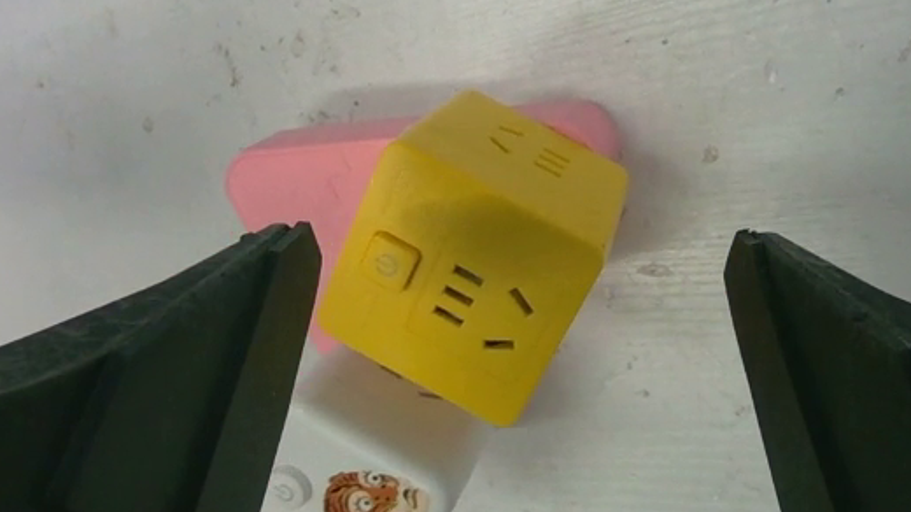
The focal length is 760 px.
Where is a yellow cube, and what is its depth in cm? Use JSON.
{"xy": [493, 207], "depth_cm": 18.0}
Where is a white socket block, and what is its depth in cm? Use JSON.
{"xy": [379, 446], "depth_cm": 20.8}
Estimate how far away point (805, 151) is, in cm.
23.3
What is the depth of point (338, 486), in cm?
21.2
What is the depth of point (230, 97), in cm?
32.8
